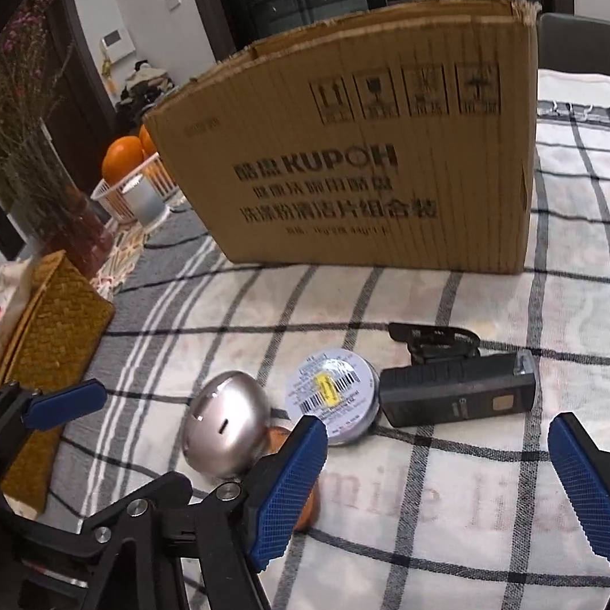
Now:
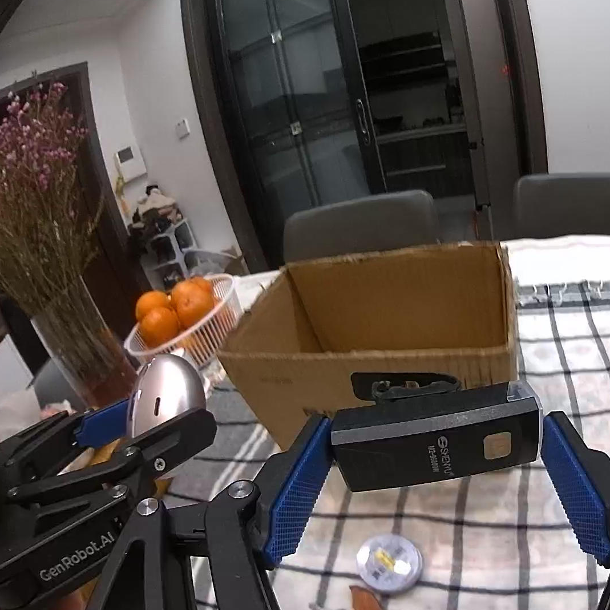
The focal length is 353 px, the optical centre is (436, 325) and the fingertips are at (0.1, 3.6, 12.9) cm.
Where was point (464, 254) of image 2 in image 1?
[470, 9]
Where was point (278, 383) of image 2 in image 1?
[206, 133]
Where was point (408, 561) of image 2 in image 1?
[358, 396]
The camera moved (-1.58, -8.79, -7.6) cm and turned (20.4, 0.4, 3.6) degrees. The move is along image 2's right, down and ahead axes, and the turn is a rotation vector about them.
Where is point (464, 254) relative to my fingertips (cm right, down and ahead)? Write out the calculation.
In image 1: (470, 9)
Lens distortion: too large to triangulate
Depth ≈ 31.8 cm
Right of the camera ≈ 2.6 cm
Down from the camera ≈ -6.6 cm
Offset = (right, down, depth) − fingertips = (2.6, -6.6, 31.8) − (0.1, 3.6, 12.9) = (2.5, -10.2, 18.9) cm
Is that point where the fingertips would close? no
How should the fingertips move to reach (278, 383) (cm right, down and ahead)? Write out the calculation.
In image 1: (206, 133)
Lens distortion: too large to triangulate
Depth ≈ 24.7 cm
Right of the camera ≈ -12.0 cm
Down from the camera ≈ 4.4 cm
Offset = (right, down, depth) − fingertips = (-12.0, 4.4, 24.7) − (0.1, 3.6, 12.9) = (-12.1, 0.8, 11.8) cm
Is that point where the fingertips would close? no
